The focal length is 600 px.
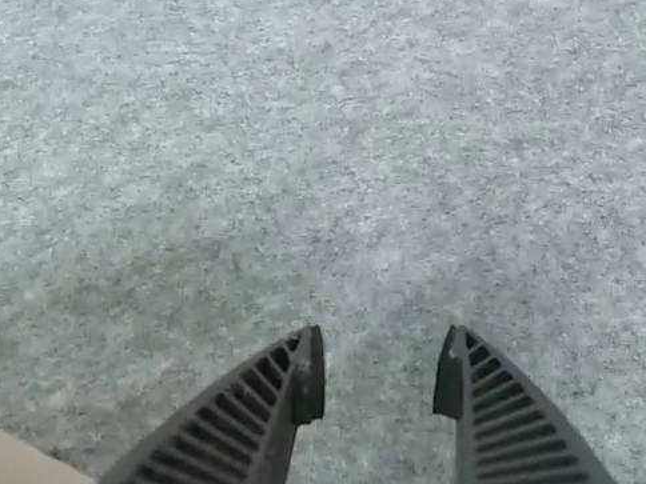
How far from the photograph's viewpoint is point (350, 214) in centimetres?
24.8

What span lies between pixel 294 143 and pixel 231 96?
4.3 centimetres

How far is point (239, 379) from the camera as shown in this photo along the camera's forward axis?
11.4 centimetres

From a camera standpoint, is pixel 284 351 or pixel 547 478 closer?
pixel 547 478

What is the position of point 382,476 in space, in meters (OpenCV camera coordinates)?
(0.019, 0.076, 0.196)

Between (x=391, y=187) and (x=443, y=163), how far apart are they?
0.03 metres

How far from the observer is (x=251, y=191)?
25.8 cm

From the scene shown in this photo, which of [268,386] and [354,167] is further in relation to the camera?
[354,167]

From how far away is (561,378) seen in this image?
8.11 inches

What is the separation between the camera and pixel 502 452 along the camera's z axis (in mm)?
94

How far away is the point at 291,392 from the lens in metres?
0.12

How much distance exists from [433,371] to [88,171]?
0.17 m

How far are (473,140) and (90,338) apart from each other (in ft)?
0.57

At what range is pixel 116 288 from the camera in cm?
24.0

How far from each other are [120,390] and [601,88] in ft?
0.78

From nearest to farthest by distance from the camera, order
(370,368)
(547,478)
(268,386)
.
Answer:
(547,478) → (268,386) → (370,368)

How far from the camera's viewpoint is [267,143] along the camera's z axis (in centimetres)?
27.1

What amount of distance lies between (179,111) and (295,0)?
0.297ft

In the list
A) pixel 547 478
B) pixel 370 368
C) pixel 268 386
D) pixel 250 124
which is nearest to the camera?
pixel 547 478

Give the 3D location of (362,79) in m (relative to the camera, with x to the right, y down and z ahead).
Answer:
(0.019, -0.077, 0.287)

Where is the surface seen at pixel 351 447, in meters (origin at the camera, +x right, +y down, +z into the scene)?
(0.010, 0.068, 0.201)

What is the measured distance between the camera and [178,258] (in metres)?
0.24
